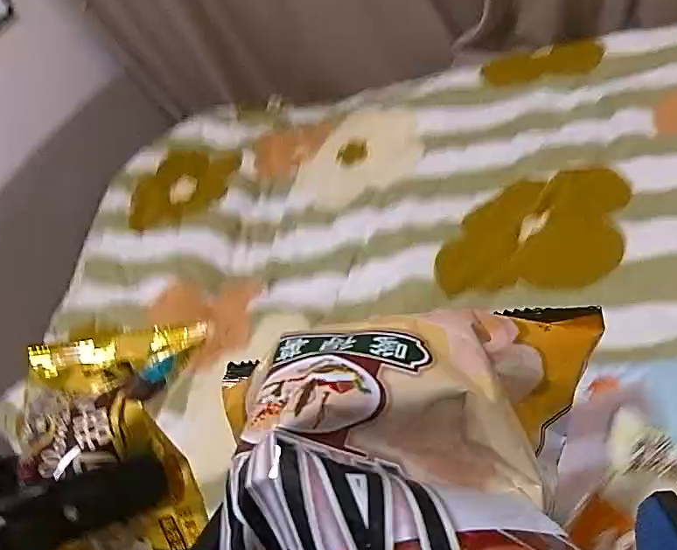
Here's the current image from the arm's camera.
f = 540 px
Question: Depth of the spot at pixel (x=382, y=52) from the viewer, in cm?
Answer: 137.2

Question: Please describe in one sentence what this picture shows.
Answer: Shiny food packages lie on a striped, floral bed cover, with a striped gripper in the foreground and a curtain behind the bed.

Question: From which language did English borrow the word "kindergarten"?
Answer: English borrowed the word "kindergarten" from German.

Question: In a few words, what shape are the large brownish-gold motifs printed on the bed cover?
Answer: Flower shapes with rounded petals

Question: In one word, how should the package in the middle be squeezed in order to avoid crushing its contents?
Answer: Gently

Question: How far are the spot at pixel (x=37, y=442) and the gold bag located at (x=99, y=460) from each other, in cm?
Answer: 2.9

